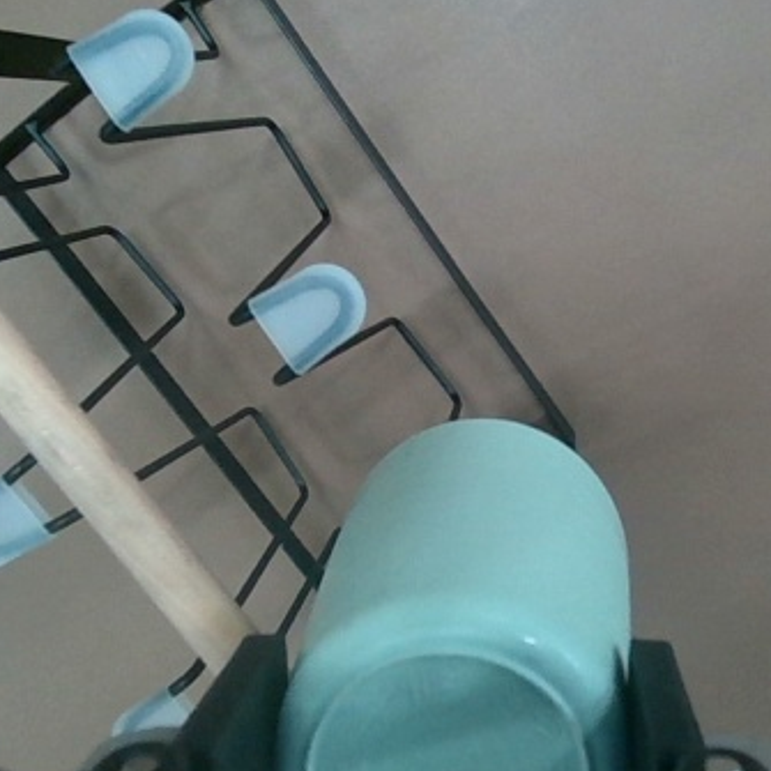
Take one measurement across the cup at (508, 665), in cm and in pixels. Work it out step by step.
Real span ≈ 5.0 cm
Edges: (301, 656), (627, 671)
Span in the image = sqrt((627 - 301)^2 + (671 - 656)^2) = 326 px
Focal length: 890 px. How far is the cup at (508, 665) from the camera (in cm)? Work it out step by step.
Distance from the camera = focal length * real span / span in the image = 890 * 5.0 / 326 = 13.7 cm
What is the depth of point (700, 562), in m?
0.38
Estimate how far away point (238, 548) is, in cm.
39.3
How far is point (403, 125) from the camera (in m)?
0.34
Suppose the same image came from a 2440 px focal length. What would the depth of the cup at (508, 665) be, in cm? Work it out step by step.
Distance from the camera = focal length * real span / span in the image = 2440 * 5.0 / 326 = 37.4 cm
